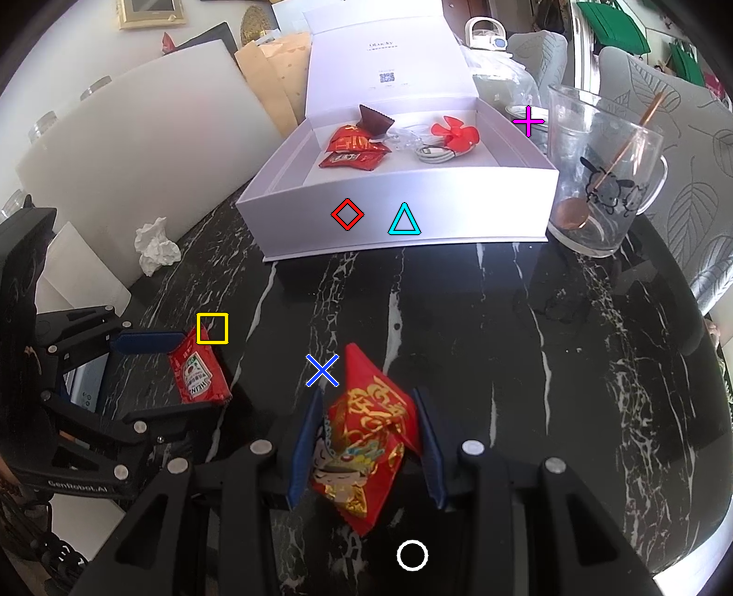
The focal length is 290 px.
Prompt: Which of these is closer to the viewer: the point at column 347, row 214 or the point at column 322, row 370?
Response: point at column 322, row 370

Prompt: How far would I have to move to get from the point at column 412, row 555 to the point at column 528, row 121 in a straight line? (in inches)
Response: 13.7

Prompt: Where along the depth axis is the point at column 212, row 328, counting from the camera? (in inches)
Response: 7.7

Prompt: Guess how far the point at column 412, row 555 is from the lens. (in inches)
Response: 3.4

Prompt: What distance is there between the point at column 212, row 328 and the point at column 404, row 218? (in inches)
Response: 6.4

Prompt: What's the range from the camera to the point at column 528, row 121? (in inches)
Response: 8.4

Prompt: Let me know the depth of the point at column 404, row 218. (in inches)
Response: 7.3

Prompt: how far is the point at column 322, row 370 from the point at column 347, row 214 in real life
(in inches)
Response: 4.0

